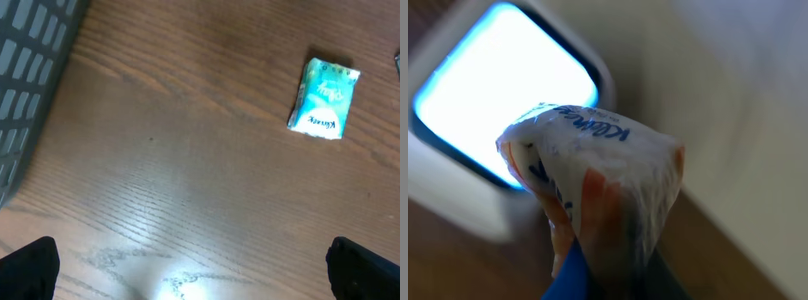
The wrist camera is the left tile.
Quick one: depth of the green packet at (323, 97)? 28.2cm
Report the horizontal and vertical correction that brings the gripper in line with the green packet at (323, 97). right by 13.6cm and up by 0.1cm
